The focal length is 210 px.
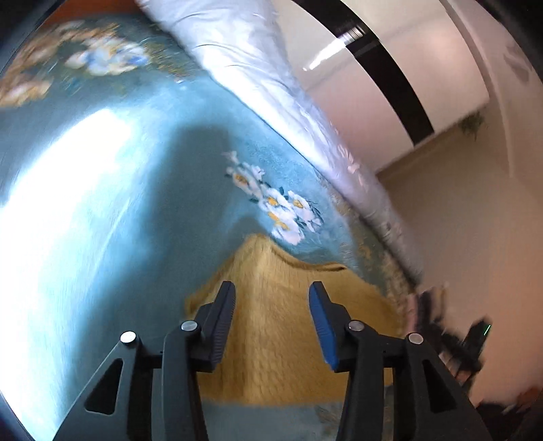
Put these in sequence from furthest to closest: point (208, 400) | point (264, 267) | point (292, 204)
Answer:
1. point (292, 204)
2. point (264, 267)
3. point (208, 400)

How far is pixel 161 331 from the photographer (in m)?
0.14

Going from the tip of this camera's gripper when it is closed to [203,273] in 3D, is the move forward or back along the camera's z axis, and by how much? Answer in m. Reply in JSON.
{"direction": "forward", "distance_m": 0.065}

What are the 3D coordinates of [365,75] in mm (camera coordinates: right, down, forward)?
(764, -1275, 1186)

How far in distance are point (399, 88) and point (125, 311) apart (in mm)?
2057

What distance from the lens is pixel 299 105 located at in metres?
0.63

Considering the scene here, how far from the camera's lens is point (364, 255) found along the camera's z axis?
1.831 ft

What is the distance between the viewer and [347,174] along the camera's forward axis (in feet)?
2.13

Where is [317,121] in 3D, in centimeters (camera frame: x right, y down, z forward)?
(18.9, -44.5, 73.4)

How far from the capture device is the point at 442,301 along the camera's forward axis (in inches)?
20.23

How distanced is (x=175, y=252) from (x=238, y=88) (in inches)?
18.59

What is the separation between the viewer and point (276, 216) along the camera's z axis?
0.34m

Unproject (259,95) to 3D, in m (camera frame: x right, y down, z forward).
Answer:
(-0.029, -0.367, 0.467)

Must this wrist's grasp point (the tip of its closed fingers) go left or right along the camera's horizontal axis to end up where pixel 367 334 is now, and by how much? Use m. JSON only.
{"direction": "right", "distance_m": 0.038}

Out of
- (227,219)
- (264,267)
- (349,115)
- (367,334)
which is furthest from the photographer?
(349,115)

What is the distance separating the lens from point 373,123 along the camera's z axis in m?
1.50

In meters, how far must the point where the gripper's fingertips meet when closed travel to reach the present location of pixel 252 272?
0.09

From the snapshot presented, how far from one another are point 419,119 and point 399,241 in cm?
139.3

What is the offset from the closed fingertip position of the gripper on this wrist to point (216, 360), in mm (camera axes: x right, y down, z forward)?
(-20, 14, -64)

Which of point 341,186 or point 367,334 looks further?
point 341,186

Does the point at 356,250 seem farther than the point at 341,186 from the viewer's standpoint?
No

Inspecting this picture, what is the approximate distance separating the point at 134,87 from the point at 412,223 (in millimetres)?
3130

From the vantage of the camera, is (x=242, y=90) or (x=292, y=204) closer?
(x=292, y=204)

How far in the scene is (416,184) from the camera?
106.39 inches

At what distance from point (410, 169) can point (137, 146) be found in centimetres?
396.4

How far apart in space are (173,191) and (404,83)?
1968mm

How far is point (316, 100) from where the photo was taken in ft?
4.74
